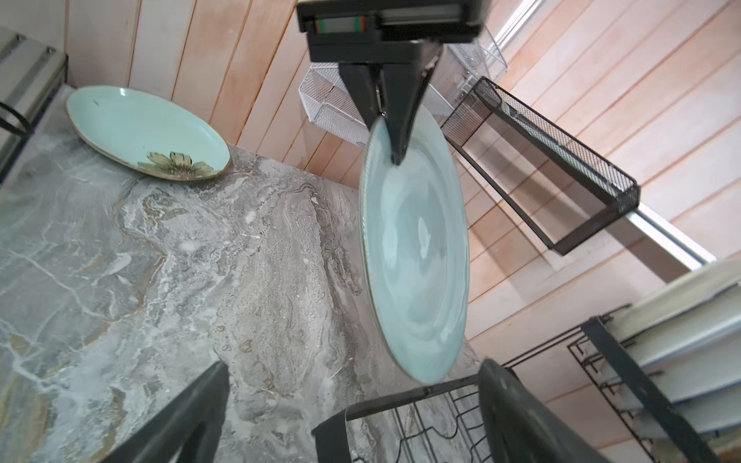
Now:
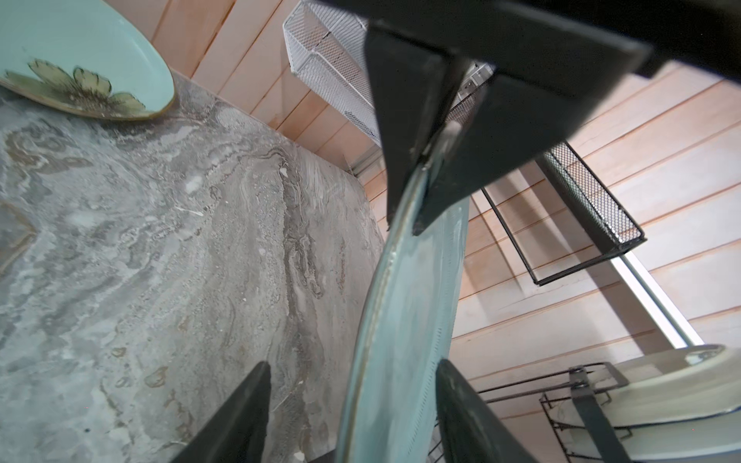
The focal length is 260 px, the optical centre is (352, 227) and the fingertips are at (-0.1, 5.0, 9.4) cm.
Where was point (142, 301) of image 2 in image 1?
[229, 296]
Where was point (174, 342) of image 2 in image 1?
[254, 324]
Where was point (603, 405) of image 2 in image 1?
[609, 328]
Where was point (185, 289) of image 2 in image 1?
[255, 288]
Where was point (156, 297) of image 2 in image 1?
[238, 294]
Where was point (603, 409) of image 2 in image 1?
[609, 331]
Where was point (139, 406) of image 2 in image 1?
[238, 363]
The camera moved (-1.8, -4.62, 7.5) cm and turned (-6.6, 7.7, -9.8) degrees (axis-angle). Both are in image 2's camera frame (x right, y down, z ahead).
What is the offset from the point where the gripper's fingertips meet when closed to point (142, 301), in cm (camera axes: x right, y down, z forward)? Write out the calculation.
Match in image 1: (229, 296)
Lens distortion: small
With the camera's turn undone = (229, 296) rotated by (6.6, -7.7, 9.8) degrees = (178, 243)
Disparity in y = 243 - 301 = -58 px
Pixels from centre = 243 - 227 = 16 px
Depth = (focal length · move down - pixels from centre · move ahead) / disparity = (260 · (-4.62) - 16 · 7.5) / (-58) = (-1201.2 - 120) / (-58) = -1321.2 / (-58) = 22.8 cm
Right of the camera ≈ -18.4 cm
Down from the camera ≈ 6.1 cm
From the fingertips = (right, down, depth) - fingertips = (-18.4, 6.1, 22.8) - (-0.1, 5.0, 9.4) = (-18.3, 1.1, 13.4) cm
Would the fingertips close on that exact spot? no
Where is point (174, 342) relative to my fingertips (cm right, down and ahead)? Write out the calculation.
Match in image 1: (254, 324)
Lens distortion: small
With the camera's turn undone = (254, 324) rotated by (6.6, -7.7, 9.8) degrees = (202, 275)
Disparity in y = 275 - 342 = -67 px
Pixels from centre = 275 - 227 = 48 px
Depth = (focal length · move down - pixels from centre · move ahead) / disparity = (260 · (-4.62) - 48 · 7.5) / (-67) = (-1201.2 - 360) / (-67) = -1561.2 / (-67) = 23.3 cm
Right of the camera ≈ -15.9 cm
Down from the camera ≈ 9.7 cm
From the fingertips = (right, down, depth) - fingertips = (-15.9, 9.7, 23.3) - (-0.1, 5.0, 9.4) = (-15.8, 4.7, 13.9) cm
Would the fingertips close on that exact spot? no
